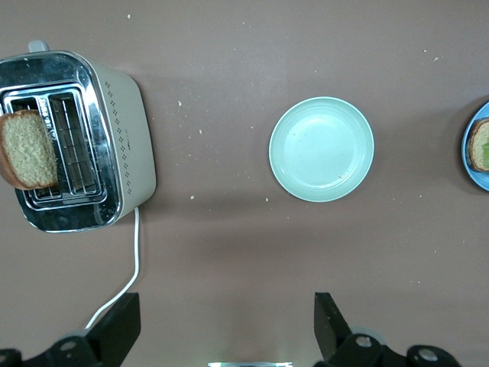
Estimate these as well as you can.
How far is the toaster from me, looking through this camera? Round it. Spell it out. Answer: Thirty-nine centimetres.
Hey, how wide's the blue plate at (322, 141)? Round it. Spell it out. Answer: Twenty centimetres.
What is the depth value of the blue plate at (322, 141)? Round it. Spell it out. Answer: Fifty-seven centimetres.
